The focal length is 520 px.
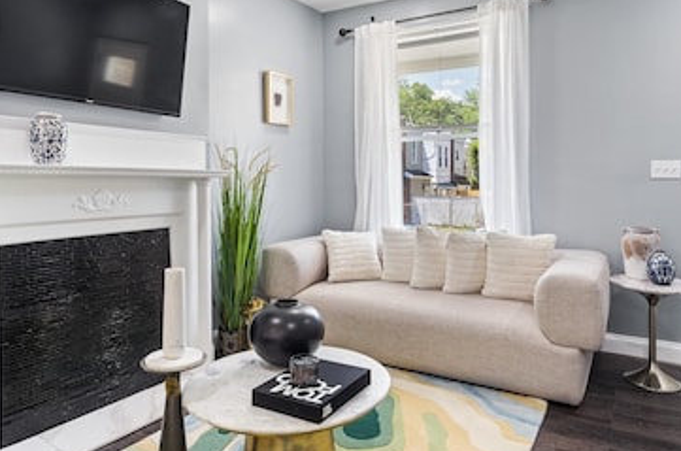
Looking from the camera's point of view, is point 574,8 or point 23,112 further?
point 574,8

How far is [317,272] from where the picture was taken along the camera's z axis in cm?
361

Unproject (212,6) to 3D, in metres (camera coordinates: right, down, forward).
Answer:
(-0.83, -1.42, 3.23)

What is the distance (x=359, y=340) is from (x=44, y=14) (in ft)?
7.64

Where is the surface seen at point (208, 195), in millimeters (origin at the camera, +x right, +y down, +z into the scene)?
(-734, -177, 2879)

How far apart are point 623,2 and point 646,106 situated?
0.68m

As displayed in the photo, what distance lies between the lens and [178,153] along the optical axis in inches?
114

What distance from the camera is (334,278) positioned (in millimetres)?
3569

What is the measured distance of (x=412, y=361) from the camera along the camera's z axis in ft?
9.87

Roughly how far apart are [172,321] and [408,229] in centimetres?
215

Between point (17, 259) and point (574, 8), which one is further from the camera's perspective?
point (574, 8)

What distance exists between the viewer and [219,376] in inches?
78.6

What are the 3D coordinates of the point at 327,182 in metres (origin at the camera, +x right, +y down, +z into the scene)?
(-0.11, -0.38, 4.39)

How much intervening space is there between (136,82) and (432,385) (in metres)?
2.24

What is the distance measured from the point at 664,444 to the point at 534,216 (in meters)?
1.64

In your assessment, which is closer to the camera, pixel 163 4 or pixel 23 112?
pixel 23 112

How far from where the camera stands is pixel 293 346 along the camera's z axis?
195 centimetres

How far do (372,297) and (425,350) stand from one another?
1.46 feet

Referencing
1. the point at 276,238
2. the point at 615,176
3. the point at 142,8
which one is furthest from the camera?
the point at 276,238

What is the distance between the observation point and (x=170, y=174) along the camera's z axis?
2623mm

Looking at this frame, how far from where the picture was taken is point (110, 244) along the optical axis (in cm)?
253

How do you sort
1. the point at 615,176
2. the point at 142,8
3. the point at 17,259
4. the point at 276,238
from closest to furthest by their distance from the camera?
the point at 17,259
the point at 142,8
the point at 615,176
the point at 276,238

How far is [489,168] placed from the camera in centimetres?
359
